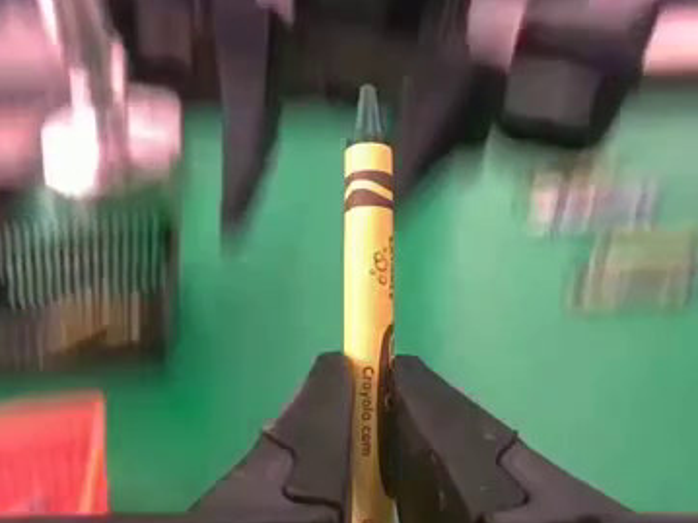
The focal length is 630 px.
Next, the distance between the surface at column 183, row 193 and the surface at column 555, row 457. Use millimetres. They're about 376 mm apart.
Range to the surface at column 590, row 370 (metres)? Estimated at 0.38 m.
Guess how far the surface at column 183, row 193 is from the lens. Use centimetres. Somewhere near 56 cm.
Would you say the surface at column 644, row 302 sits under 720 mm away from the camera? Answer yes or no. yes
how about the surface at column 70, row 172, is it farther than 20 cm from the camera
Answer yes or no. yes
